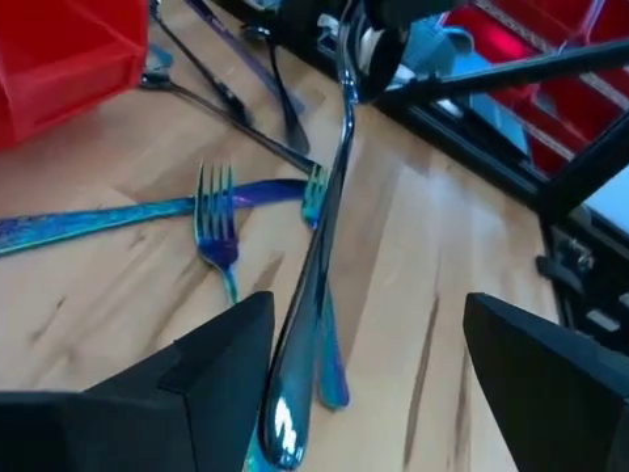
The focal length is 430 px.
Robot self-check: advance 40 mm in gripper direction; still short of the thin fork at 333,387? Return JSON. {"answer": true}
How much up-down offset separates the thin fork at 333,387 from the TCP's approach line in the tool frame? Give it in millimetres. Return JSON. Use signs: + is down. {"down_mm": 99}
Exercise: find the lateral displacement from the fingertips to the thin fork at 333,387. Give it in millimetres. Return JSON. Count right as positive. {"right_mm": -4}
